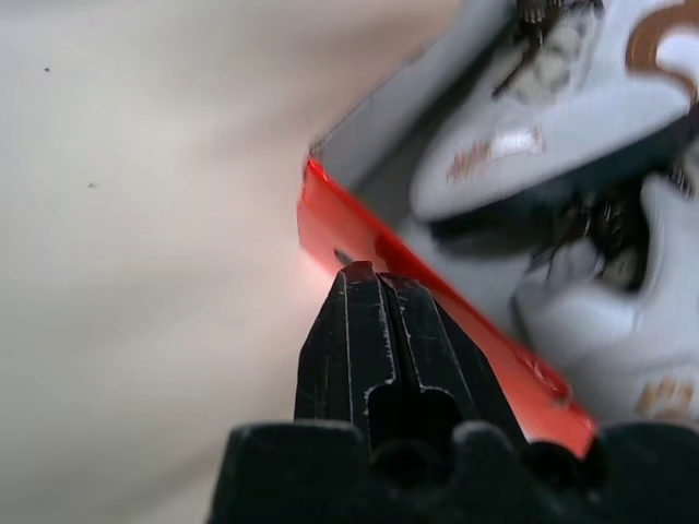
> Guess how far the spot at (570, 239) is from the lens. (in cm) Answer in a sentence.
From where the picture was taken, the spot at (570, 239) is about 13.8 cm away.
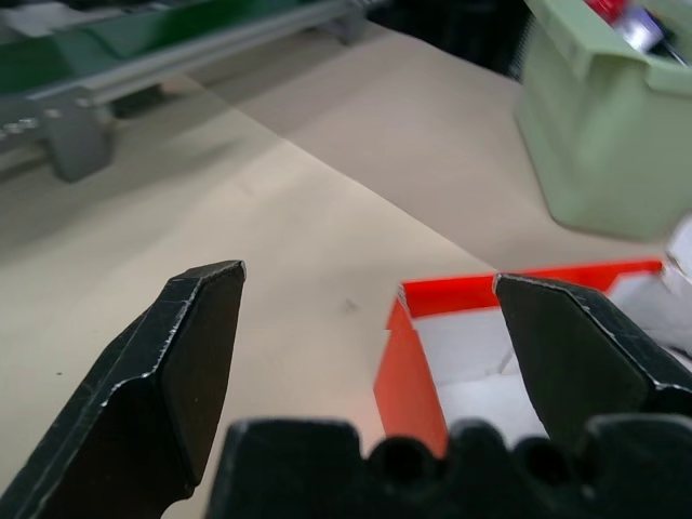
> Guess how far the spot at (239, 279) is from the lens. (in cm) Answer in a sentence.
From where the picture was taken, the spot at (239, 279) is about 10.1 cm away.
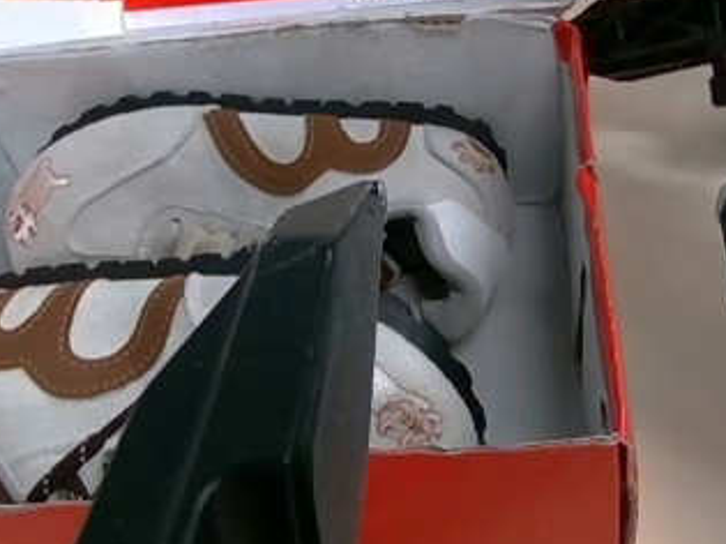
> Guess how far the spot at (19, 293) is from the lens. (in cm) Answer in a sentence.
From where the picture was taken, the spot at (19, 293) is about 26.0 cm away.
